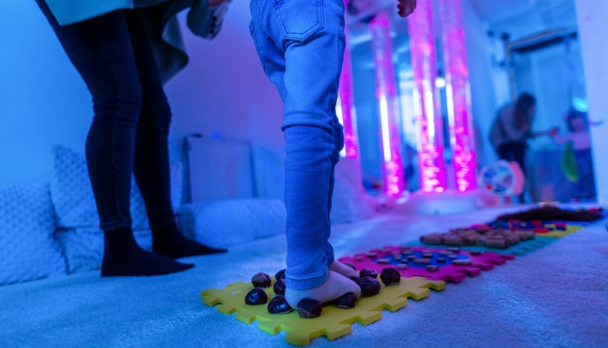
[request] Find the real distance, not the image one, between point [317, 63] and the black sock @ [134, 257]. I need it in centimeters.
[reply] 68.2 cm
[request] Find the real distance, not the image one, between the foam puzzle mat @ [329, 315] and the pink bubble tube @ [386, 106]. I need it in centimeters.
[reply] 295.0 cm
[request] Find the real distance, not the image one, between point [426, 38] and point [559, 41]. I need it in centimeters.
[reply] 234.2 cm
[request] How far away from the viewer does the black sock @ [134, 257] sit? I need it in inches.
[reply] 43.1 in
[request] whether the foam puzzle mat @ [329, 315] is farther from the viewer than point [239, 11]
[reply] no
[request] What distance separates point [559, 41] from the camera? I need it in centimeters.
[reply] 448.0 cm
